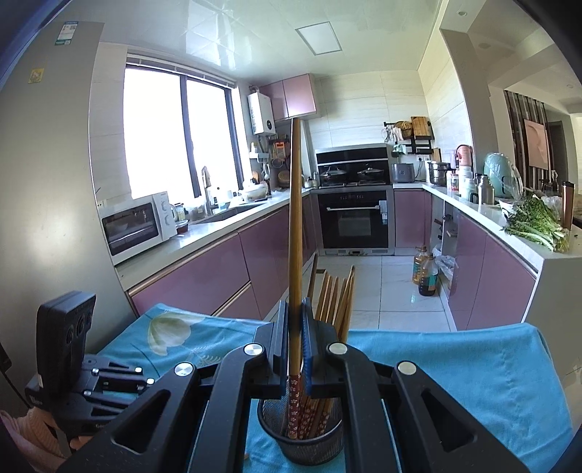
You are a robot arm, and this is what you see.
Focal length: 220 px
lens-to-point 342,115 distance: 2.36 m
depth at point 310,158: 2.68 m
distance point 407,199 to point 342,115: 1.34 m
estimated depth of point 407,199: 1.99 m
